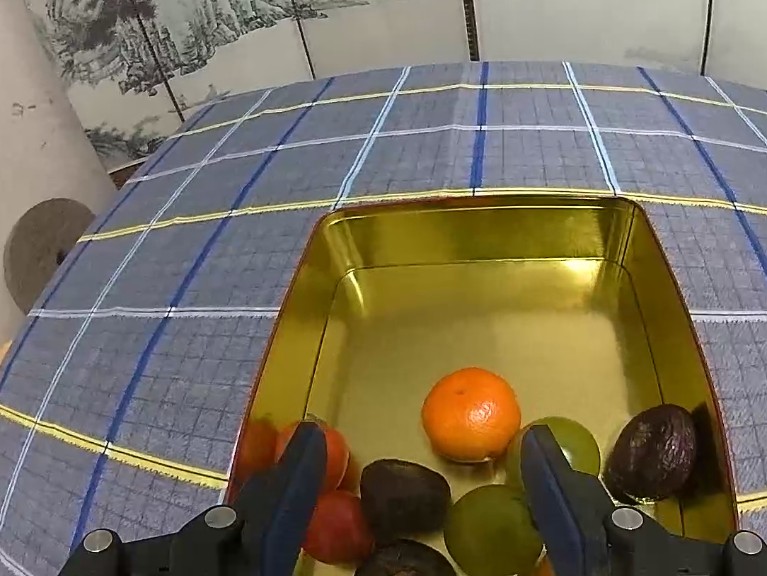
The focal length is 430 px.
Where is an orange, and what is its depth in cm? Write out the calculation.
Position in the image: (473, 416)
Opposite edges: (424, 430), (516, 400)
Apparent size = sqrt((516 - 424)^2 + (430 - 400)^2) = 97 px
Real size ≈ 3.8 cm
Distance = focal length * real size / apparent size = 430 * 3.8 / 97 = 16.8 cm
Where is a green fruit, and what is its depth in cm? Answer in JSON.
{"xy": [492, 538], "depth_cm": 13.3}
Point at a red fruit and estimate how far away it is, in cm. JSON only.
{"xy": [339, 535], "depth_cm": 14.6}
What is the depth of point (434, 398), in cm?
17.4
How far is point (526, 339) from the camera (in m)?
0.220
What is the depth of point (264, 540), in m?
0.070
